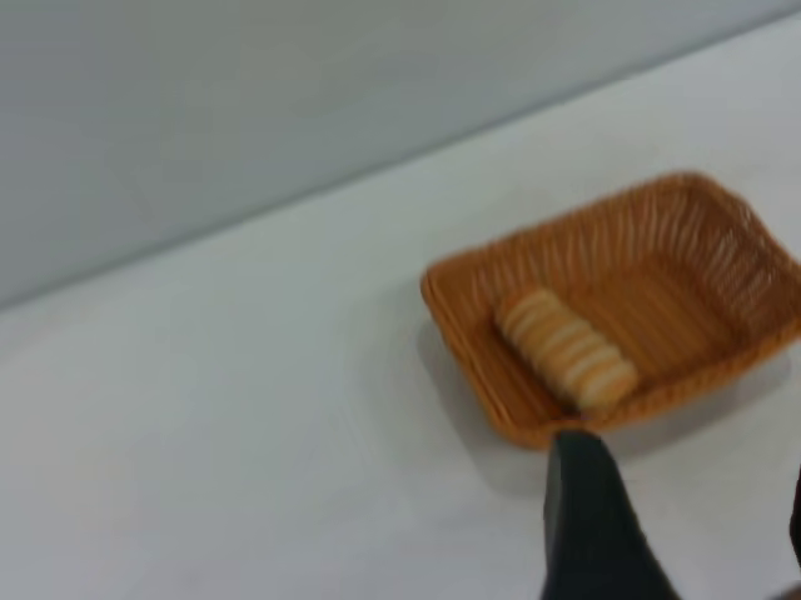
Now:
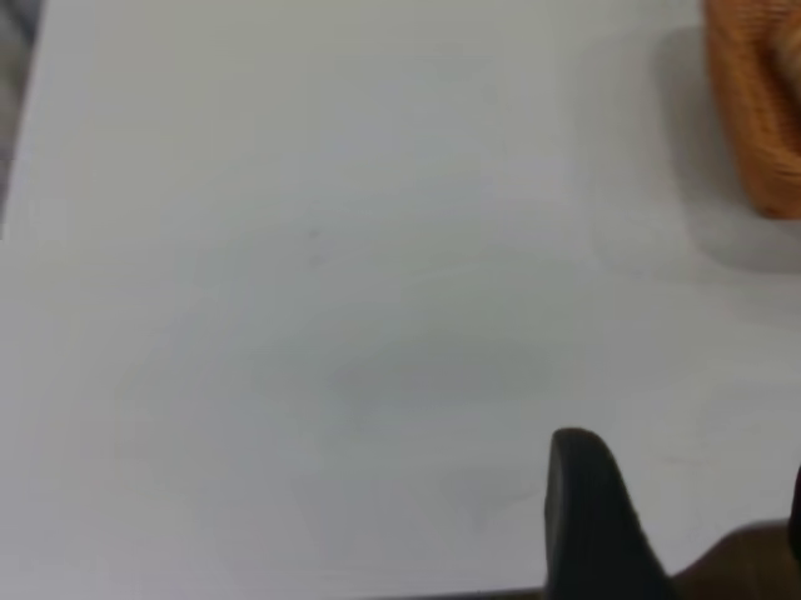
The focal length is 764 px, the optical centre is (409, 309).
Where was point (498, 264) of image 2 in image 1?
[349, 552]
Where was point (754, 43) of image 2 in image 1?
[481, 323]
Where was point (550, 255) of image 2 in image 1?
[385, 531]
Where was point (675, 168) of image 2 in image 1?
[454, 429]
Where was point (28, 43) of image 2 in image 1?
out of view
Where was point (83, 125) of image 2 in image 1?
out of view
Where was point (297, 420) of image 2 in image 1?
out of view
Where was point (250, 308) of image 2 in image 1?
out of view
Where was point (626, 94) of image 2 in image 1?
[402, 380]
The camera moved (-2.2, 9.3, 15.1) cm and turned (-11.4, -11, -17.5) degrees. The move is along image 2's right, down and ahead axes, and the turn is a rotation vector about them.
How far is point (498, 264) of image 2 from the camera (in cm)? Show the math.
Same point in image 1: (349, 552)
Lens distortion: small
Without the rotation = (349, 552) rotated by (11.4, 11, 17.5) degrees = (449, 388)
Disparity in y = 388 - 264 = 124 px
Pixels from centre = 388 - 309 = 79 px
Depth = (focal length × move down - pixels from centre × move ahead) / disparity = (764 × 9.3 - 79 × 15.1) / 124 = (7105.2 - 1192.9) / 124 = 5912.3 / 124 = 47.7 cm
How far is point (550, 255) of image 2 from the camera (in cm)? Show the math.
Same point in image 1: (385, 531)
Lens distortion: small
Without the rotation = (385, 531) rotated by (11.4, 11, 17.5) degrees = (488, 381)
Disparity in y = 381 - 255 = 126 px
Pixels from centre = 381 - 309 = 72 px
Depth = (focal length × move down - pixels from centre × move ahead) / disparity = (764 × 9.3 - 72 × 15.1) / 126 = (7105.2 - 1087.2) / 126 = 6018 / 126 = 47.8 cm
